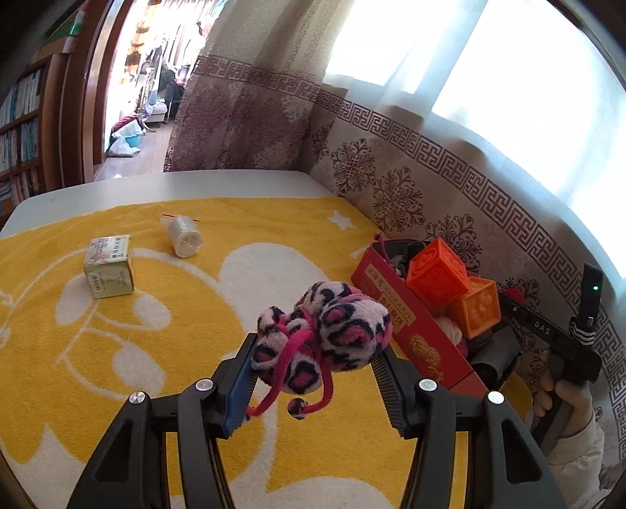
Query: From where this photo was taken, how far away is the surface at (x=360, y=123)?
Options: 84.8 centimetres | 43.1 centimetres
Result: 43.1 centimetres
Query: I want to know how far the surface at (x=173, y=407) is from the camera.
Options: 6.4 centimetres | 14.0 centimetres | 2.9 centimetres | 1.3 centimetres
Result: 6.4 centimetres
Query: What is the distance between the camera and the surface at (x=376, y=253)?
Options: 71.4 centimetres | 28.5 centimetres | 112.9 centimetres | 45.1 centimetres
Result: 28.5 centimetres
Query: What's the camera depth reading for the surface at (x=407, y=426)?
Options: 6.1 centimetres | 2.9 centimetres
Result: 6.1 centimetres
